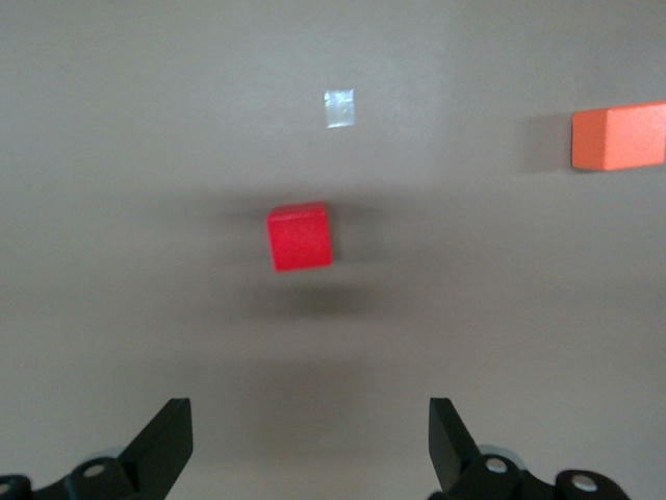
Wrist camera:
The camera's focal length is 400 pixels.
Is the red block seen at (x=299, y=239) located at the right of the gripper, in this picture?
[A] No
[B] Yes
A

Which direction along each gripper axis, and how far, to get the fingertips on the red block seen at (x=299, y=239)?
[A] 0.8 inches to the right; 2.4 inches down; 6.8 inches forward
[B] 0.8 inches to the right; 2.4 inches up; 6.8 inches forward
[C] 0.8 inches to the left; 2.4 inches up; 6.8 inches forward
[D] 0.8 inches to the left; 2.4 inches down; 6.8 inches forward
C

